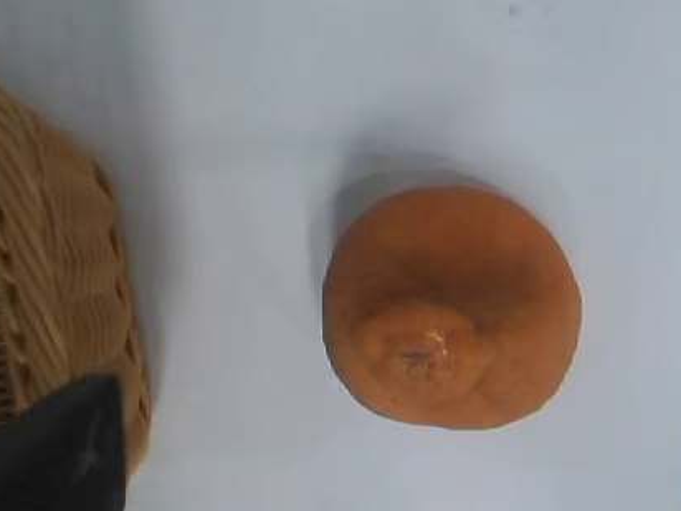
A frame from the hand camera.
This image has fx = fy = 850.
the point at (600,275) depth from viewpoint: 29.1 cm
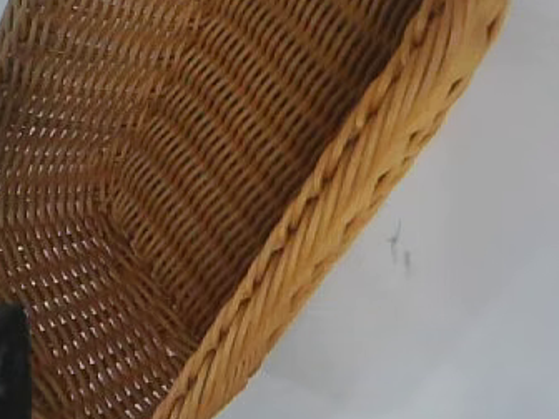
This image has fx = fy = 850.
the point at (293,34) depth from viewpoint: 35.4 cm
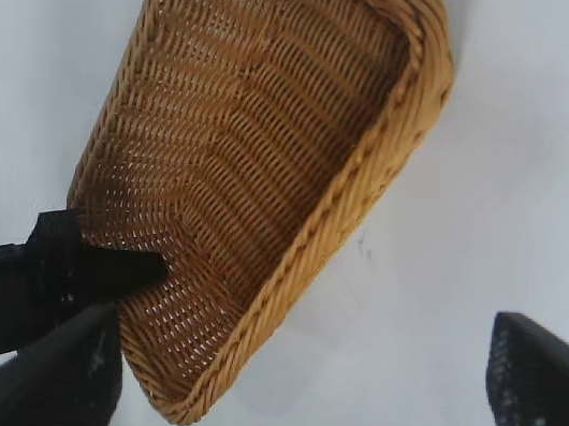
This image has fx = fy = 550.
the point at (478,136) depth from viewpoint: 28.0 cm
